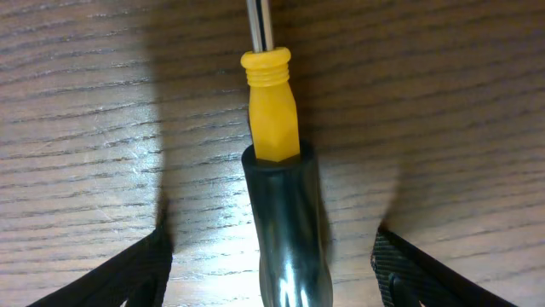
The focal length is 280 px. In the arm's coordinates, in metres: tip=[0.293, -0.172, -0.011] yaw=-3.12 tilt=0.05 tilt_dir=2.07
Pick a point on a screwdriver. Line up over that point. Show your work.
Screwdriver: pixel (272, 128)
Where the gripper would land: (269, 253)
Gap right in the picture: about 0.000 m
Gap up in the picture: about 0.052 m
Picture right, in the arm's axes = (cos(yaw), sin(yaw)) = (cos(-3.12), sin(-3.12)) = (-1.000, -0.022)
Picture up, in the arm's axes = (-sin(yaw), cos(yaw)) = (0.022, -1.000)
Move = gap right * picture right + gap up * picture up = 0.000 * (-1.000, -0.022) + 0.052 * (0.022, -1.000) = (0.001, -0.052) m
Goal = tip + move = (0.293, -0.172) + (0.001, -0.052) = (0.294, -0.224) m
Distance to move = sqrt(0.001^2 + (-0.052)^2) = 0.052 m
Lined up already (within 0.02 m)? 0.052 >= 0.02, so no
